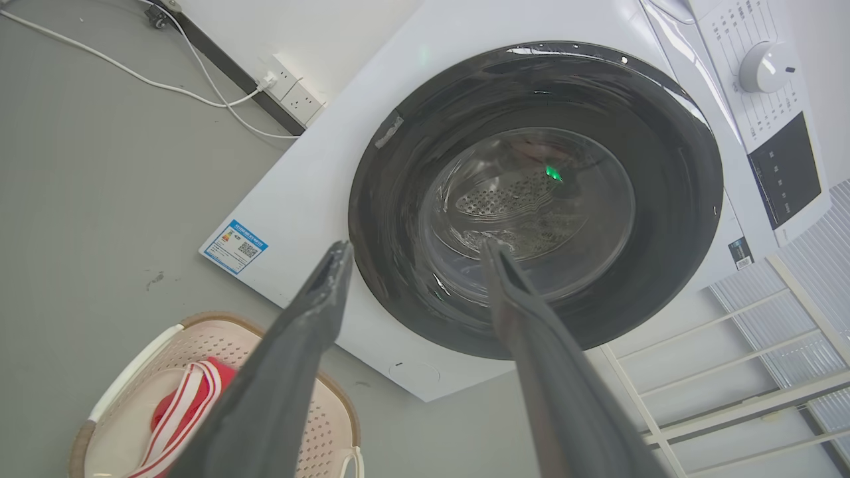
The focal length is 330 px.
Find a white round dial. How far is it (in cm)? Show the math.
Position in the image: (768, 65)
Edges: (768, 41), (768, 92)
Apparent size = 92 − 41 = 51 px
Physical size ≈ 6.1 cm
Distance = focal length × physical size / apparent size = 330 × 6.1 / 51 = 39.5 cm
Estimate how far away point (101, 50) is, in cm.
69.5
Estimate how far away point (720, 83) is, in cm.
38.6
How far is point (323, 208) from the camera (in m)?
0.499
